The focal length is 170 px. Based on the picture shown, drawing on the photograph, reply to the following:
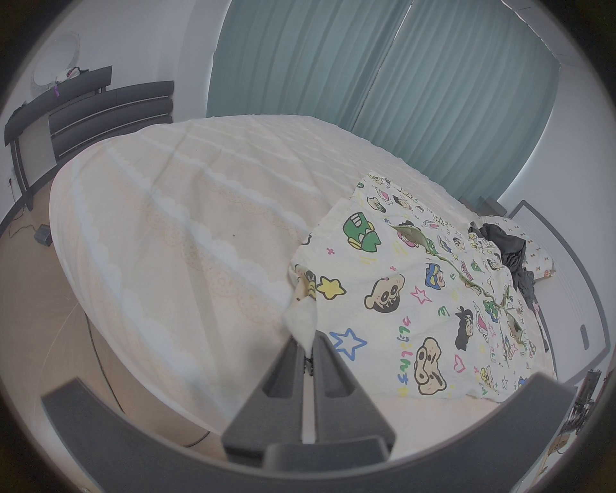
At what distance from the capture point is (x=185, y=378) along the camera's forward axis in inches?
2.53

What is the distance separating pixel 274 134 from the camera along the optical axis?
15.22 inches

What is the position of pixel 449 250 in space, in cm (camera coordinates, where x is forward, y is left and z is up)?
(28.0, -29.6, -0.8)

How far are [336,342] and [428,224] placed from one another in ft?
1.166

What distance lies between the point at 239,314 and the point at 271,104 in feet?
6.190

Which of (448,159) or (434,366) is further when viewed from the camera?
(448,159)

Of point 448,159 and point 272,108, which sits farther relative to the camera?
point 272,108

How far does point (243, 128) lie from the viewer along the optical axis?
0.371 metres

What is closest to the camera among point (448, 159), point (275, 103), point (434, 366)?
point (434, 366)

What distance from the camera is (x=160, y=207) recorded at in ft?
0.406

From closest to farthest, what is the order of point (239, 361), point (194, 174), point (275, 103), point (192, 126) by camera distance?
1. point (239, 361)
2. point (194, 174)
3. point (192, 126)
4. point (275, 103)

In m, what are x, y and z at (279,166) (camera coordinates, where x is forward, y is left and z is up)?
(0.259, 0.046, 0.134)

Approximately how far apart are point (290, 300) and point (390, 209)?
264mm

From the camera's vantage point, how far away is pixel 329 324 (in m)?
0.104

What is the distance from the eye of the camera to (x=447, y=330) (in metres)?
0.131

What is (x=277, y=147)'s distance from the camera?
32.2cm

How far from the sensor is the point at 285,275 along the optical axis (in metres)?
0.123

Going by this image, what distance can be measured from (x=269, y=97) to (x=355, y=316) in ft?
6.283

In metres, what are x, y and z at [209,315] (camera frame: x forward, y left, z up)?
(0.088, 0.059, -0.042)

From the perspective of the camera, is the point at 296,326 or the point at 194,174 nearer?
the point at 296,326

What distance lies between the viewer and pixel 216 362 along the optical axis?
0.241 ft

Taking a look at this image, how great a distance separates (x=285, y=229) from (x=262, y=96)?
1866 millimetres

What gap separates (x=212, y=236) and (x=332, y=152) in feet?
1.415
